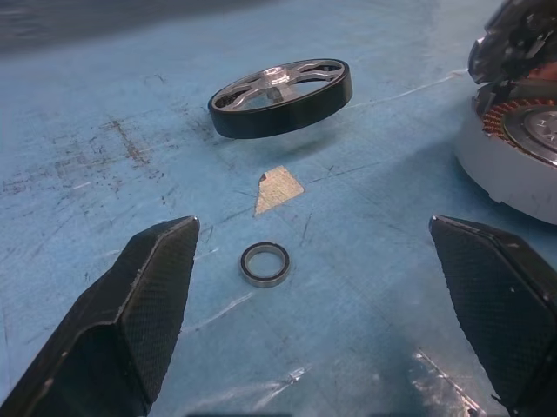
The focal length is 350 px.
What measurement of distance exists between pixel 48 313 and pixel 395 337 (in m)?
0.124

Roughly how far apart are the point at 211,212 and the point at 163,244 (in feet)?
0.265

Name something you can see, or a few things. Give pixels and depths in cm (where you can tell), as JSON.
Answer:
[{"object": "small thin ring", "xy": [265, 262]}, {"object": "tan scrap", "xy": [279, 189], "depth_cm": 17.0}]

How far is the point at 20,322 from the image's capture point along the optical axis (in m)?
0.121

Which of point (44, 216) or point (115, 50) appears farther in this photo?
point (115, 50)

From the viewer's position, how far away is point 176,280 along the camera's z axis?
8.7cm

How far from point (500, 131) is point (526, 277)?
106mm

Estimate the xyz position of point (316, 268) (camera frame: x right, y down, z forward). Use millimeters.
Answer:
(15, 23, 135)

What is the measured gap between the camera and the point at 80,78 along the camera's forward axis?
0.905 feet

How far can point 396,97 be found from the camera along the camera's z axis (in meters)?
0.238

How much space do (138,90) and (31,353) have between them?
201 mm

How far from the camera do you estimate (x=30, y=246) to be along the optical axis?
0.147m

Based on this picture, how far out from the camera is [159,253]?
0.076 metres

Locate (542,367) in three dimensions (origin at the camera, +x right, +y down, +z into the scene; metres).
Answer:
(0.047, 0.028, 0.060)

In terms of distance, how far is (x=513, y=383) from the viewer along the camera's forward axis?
6.7cm

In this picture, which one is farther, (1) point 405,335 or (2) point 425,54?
(2) point 425,54

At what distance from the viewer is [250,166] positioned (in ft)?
0.607

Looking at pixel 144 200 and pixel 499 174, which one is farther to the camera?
pixel 144 200
